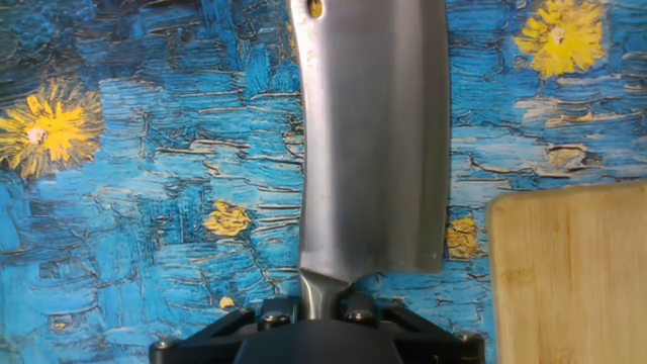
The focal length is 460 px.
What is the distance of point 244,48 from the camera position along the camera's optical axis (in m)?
0.254

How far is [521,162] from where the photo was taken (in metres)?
0.257

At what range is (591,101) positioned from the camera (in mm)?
254

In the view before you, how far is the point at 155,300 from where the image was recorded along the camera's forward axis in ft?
0.869

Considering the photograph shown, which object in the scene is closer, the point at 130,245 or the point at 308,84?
the point at 308,84

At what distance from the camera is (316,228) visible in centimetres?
21.8

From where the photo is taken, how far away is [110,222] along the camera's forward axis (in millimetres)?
262

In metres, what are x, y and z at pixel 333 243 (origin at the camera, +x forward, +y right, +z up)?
(0.218, 0.003, -0.031)

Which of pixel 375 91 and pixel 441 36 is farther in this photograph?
pixel 441 36

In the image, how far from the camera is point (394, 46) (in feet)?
0.705

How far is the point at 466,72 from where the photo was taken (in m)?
0.253

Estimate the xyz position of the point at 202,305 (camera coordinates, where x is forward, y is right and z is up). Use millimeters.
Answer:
(265, -72, -74)

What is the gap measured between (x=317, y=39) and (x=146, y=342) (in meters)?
0.196

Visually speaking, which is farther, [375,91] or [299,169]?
[299,169]

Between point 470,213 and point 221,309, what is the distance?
0.502 ft

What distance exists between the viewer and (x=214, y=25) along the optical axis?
0.832ft

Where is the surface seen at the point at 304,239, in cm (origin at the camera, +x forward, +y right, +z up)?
(21.9, -1.1, -2.9)

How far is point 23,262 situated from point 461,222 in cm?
25.2

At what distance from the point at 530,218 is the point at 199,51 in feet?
0.663

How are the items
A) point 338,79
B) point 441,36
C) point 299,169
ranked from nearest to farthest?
point 338,79
point 441,36
point 299,169

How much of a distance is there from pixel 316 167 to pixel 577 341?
17.1 centimetres

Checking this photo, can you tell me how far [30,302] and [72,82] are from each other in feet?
0.425

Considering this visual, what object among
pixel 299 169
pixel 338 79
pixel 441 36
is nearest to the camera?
pixel 338 79
